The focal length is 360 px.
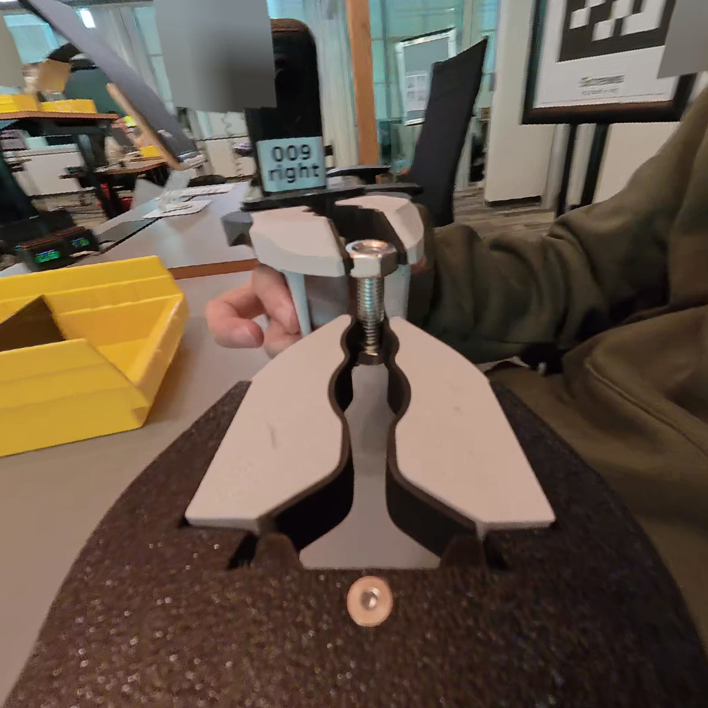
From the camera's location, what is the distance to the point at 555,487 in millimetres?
66

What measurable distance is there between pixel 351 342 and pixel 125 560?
79mm

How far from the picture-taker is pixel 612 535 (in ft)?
0.19

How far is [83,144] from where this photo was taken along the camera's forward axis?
130.71 inches

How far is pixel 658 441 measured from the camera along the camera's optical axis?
18.0cm

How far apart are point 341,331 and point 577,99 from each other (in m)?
0.67

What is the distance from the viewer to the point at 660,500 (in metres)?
0.17

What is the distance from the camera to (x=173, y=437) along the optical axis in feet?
1.10

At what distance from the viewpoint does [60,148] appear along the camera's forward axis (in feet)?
12.95

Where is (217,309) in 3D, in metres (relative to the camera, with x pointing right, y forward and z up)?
(-0.079, 0.219, 0.026)

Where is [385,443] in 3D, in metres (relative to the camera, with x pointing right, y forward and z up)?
(0.027, 0.307, -0.076)

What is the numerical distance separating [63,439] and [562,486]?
15.96 inches

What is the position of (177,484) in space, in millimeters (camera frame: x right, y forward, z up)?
(-33, 71, -25)

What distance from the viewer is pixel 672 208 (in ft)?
0.93

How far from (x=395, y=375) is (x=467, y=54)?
47.50 inches

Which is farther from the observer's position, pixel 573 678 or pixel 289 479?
pixel 289 479

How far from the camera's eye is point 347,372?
102 millimetres

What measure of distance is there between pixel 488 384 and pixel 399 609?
58mm

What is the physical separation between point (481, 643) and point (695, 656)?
29mm
